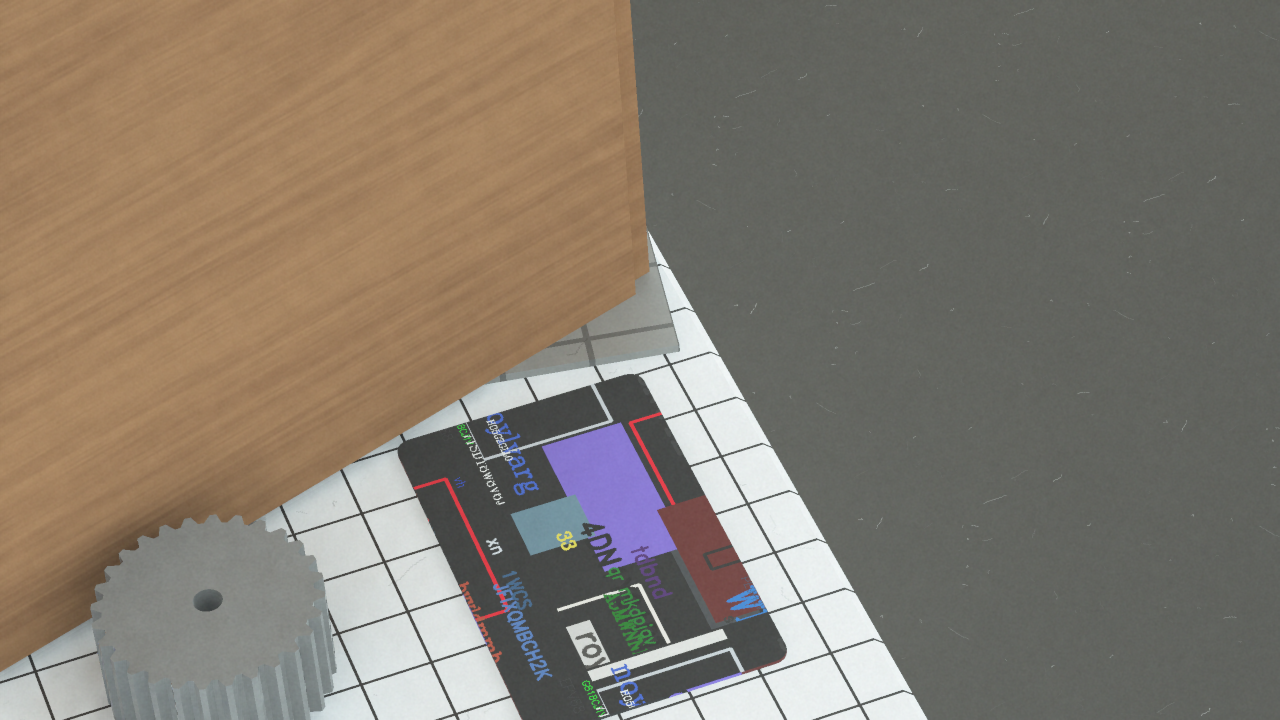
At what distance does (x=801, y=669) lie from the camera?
33.63 inches

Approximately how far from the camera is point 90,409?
83.8cm

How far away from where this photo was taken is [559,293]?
35.89 inches

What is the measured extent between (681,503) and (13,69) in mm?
181

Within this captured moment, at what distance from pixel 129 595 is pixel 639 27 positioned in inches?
63.24

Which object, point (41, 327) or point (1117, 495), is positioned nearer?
point (41, 327)

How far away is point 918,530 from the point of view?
2153mm

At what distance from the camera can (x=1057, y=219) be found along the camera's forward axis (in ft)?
7.565

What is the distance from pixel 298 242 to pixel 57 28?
0.293 ft

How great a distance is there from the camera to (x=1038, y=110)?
7.767ft

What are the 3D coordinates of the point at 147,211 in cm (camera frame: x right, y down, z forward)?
(-9.2, -2.8, 81.8)

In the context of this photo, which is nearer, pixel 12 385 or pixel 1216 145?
pixel 12 385

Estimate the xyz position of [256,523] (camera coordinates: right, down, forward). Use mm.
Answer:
(-75, 32, 859)

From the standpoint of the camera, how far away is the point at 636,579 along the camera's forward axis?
2.862 ft

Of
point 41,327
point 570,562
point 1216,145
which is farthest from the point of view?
point 1216,145

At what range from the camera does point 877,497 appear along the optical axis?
217.1 cm

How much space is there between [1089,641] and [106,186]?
1337 mm
